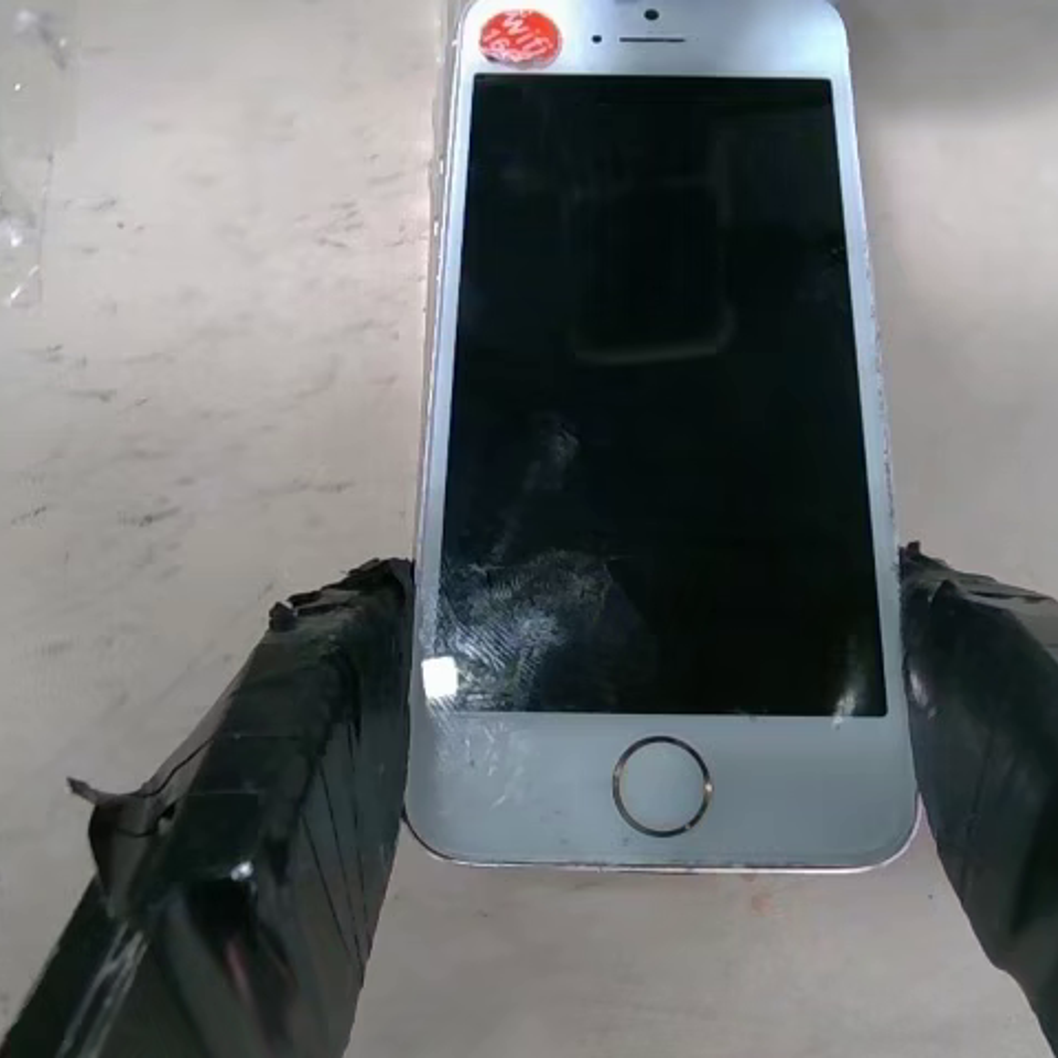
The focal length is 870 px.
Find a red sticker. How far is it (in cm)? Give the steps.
Pixel: (519, 34)
Edge pixels: (479, 38), (560, 38)
Size in the image = 560 − 479 = 81 px
True size ≈ 1.1 cm
Depth = focal length × true size / size in the image = 870 × 1.1 / 81 = 11.8 cm
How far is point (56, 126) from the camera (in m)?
0.128
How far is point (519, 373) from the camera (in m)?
0.107
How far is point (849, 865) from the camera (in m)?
0.092
